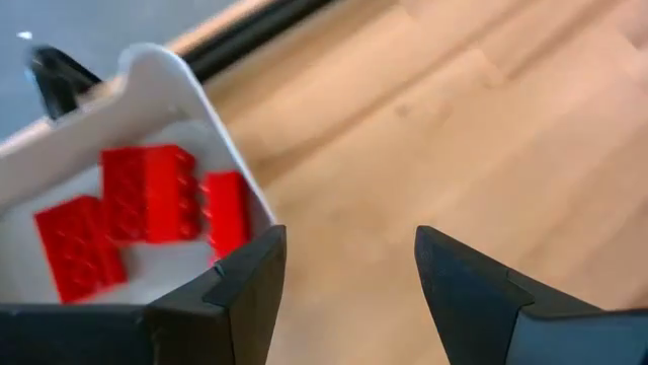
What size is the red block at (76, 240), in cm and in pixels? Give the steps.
Physical size: about 6.2 cm
Edge pixels: (63, 204), (95, 292)
Size in pixels = sqrt((95 - 63)^2 + (292 - 204)^2) = 94 px
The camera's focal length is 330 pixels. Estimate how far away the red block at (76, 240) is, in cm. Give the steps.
Distance = focal length * physical size / size in pixels = 330 * 6.2 / 94 = 21.8 cm
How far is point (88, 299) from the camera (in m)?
0.222
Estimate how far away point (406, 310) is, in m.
0.233
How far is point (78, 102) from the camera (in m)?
0.226
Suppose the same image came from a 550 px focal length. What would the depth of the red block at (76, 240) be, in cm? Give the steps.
Distance = focal length * physical size / size in pixels = 550 * 6.2 / 94 = 36.3 cm
